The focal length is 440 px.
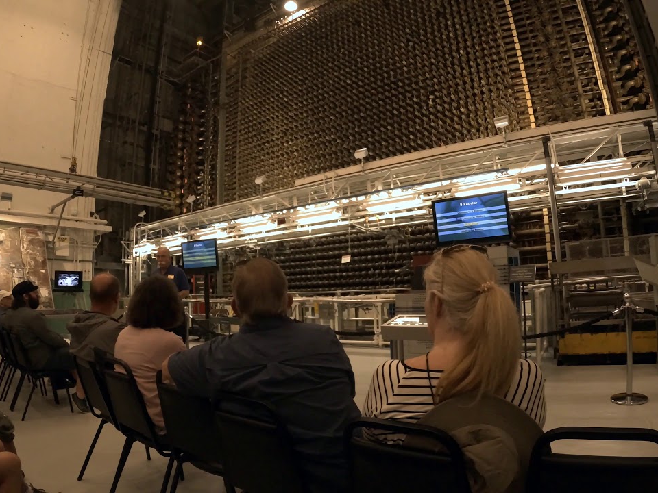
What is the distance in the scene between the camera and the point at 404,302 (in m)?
3.74

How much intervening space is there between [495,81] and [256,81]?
22.3 feet

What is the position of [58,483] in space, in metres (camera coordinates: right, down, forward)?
(-1.44, 1.26, 2.39)

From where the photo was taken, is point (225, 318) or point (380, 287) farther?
point (380, 287)

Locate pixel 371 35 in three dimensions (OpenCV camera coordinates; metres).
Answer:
(0.94, -4.68, 9.80)

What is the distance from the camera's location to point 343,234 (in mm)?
9152

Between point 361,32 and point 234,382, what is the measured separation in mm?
10144

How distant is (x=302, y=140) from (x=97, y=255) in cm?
738

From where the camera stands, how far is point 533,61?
24.6 feet

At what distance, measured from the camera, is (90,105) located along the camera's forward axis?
1224 cm

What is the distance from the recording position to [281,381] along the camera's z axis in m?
1.36

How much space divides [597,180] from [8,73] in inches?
505

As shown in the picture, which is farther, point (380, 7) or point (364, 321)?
point (380, 7)

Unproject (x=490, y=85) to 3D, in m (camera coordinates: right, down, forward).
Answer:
(2.87, -2.86, 7.82)

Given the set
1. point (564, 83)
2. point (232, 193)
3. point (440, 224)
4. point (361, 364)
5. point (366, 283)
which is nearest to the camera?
point (440, 224)

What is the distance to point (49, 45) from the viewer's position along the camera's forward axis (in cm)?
1159

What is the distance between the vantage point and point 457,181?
600cm

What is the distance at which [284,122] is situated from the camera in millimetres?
11227

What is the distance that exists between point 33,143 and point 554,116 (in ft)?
38.9

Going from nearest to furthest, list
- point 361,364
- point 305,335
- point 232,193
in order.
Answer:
1. point 305,335
2. point 361,364
3. point 232,193

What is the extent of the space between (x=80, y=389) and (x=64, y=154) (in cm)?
1086

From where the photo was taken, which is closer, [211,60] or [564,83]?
[564,83]

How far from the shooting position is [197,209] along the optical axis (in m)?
13.6
